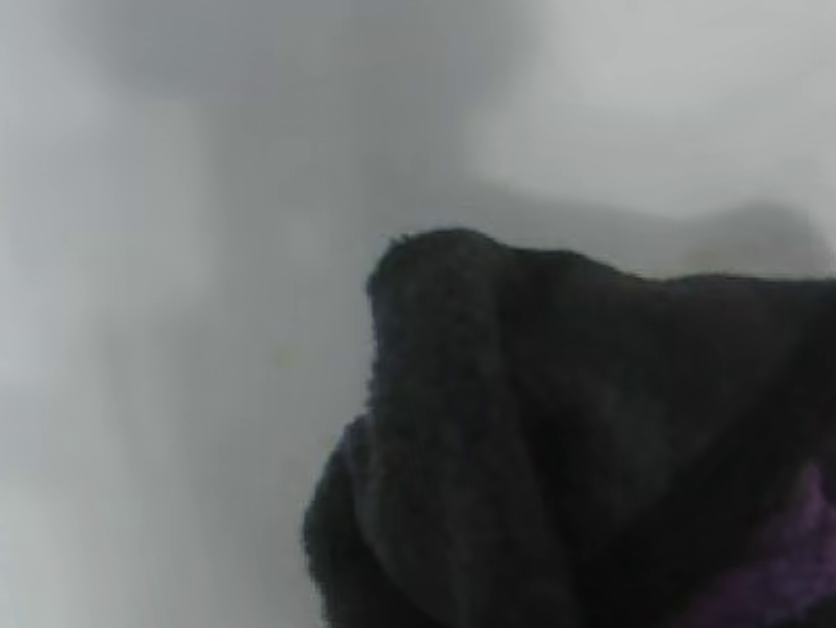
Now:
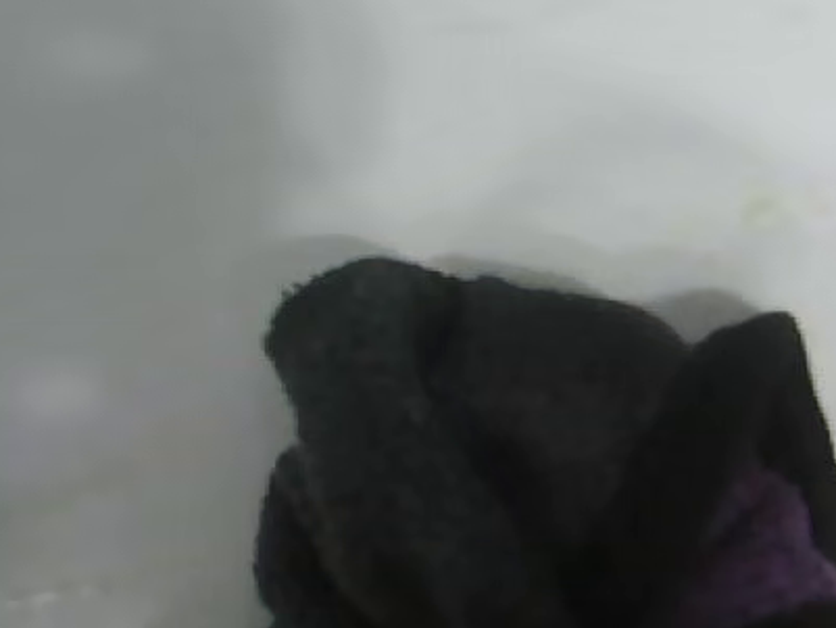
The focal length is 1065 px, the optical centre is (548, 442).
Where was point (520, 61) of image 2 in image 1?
out of view
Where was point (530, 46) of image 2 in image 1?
out of view
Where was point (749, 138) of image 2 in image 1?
out of view
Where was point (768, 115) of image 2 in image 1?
out of view
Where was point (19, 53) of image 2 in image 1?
out of view
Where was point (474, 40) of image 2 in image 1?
out of view
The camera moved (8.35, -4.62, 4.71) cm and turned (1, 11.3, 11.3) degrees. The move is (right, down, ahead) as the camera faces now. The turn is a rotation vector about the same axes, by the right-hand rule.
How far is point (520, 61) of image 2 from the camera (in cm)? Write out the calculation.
Same point in image 1: out of view, so can't triangulate
Depth ≈ 12.5 cm
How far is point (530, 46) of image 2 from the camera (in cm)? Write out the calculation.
Same point in image 1: out of view, so can't triangulate
Depth ≈ 12.5 cm
